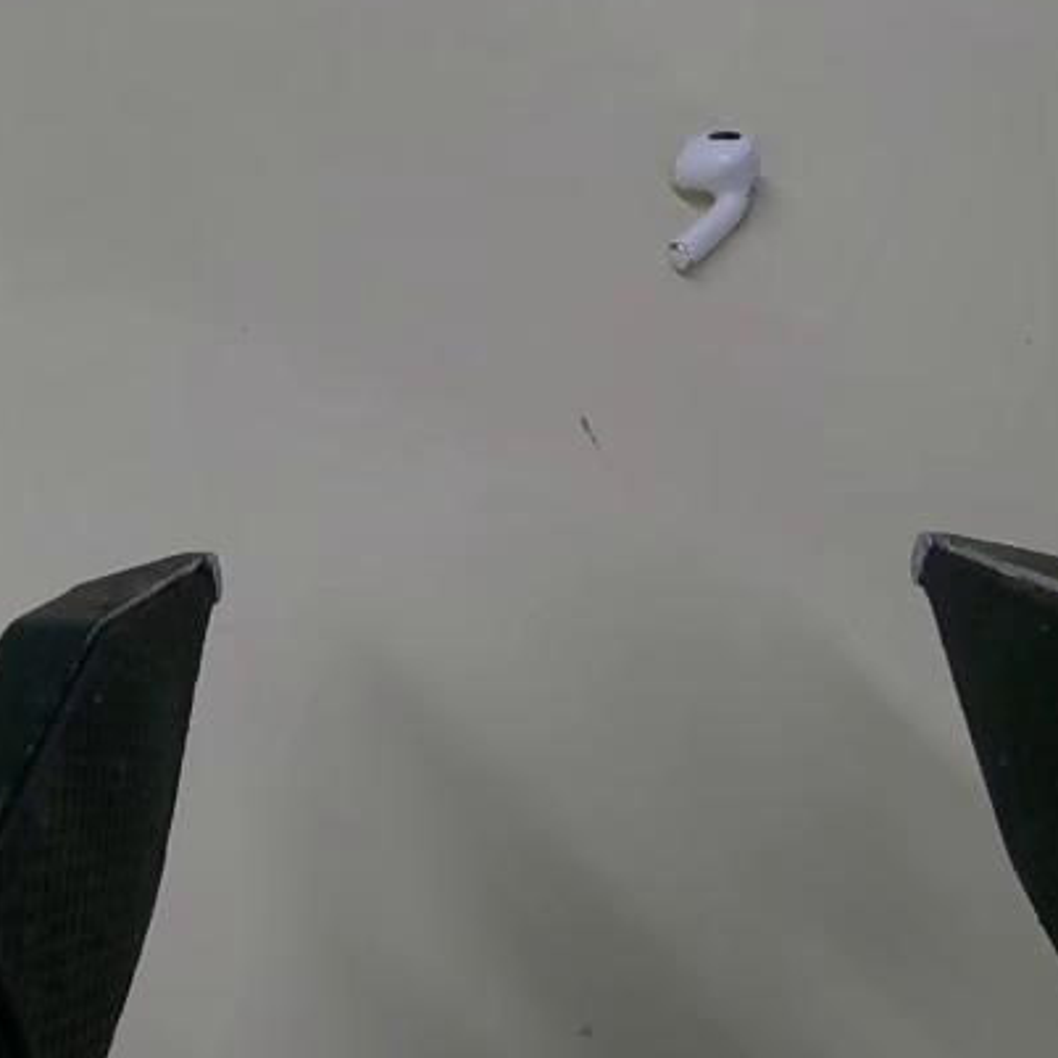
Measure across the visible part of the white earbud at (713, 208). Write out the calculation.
Actual size ≈ 2.3 cm
Edge pixels: (711, 250), (719, 132)
Size in pixels = √((719 − 711)² + (250 − 132)²) = 118 px
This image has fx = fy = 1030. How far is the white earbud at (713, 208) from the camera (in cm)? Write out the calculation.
Distance = focal length × actual size / size in pixels = 1030 × 2.3 / 118 = 20.1 cm
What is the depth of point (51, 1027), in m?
0.065
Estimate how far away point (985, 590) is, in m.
0.090
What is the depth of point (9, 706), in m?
0.066
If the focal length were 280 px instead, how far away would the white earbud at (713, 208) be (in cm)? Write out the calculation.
Distance = focal length × actual size / size in pixels = 280 × 2.3 / 118 = 5.5 cm
